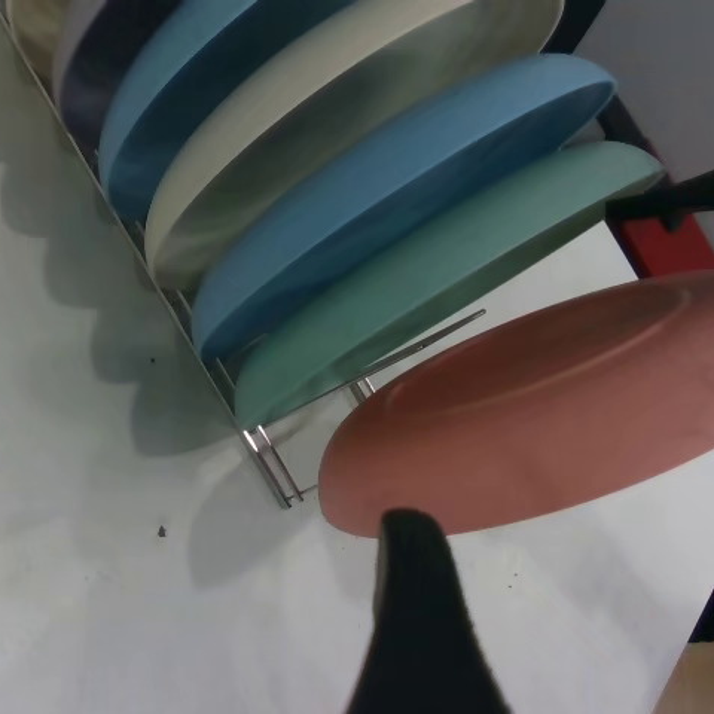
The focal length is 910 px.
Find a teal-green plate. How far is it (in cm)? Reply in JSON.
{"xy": [505, 229], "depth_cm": 28.3}
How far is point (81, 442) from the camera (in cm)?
37.8
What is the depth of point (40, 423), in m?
0.370
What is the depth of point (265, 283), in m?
0.308
